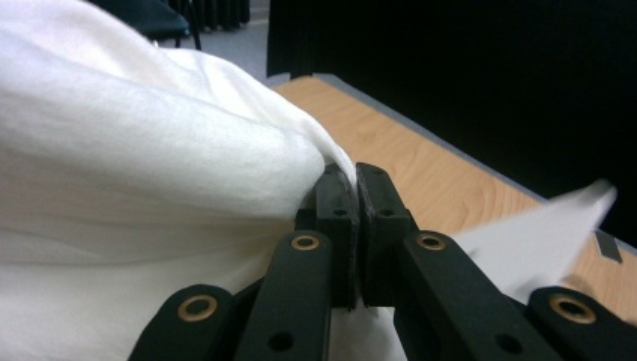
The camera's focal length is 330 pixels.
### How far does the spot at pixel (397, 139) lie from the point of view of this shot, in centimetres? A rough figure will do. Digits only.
49

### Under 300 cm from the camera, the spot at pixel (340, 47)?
Yes.

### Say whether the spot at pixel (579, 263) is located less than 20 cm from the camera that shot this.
No.

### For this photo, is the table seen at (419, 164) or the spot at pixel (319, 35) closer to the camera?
table seen at (419, 164)

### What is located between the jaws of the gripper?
A fold of white fabric is held between the jaws of the gripper.

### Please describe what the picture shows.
The picture shows a black gripper pinching white fabric above a light wooden surface, with a dark backdrop behind it and part of a chair visible at the upper left.

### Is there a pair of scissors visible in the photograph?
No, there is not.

